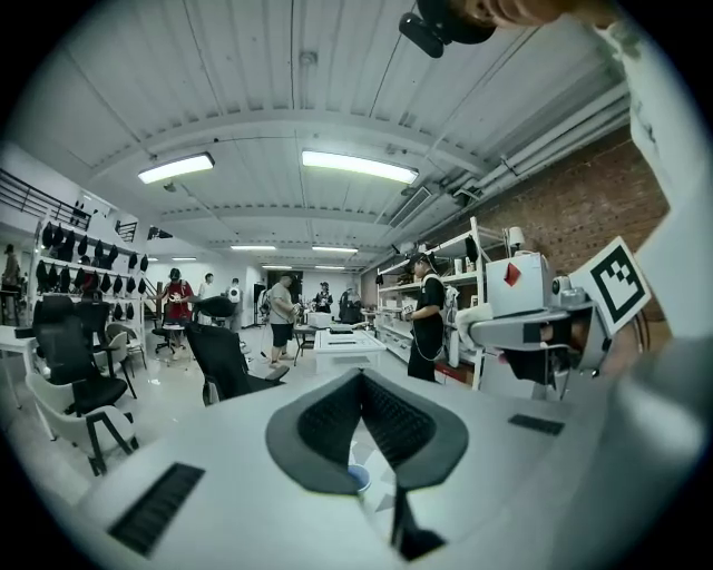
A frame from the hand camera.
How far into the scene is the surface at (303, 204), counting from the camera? The depth is 2.83 meters.
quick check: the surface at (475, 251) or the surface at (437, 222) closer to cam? It looks like the surface at (475, 251) is nearer.
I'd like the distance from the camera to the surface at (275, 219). Estimated at 3.33 meters.
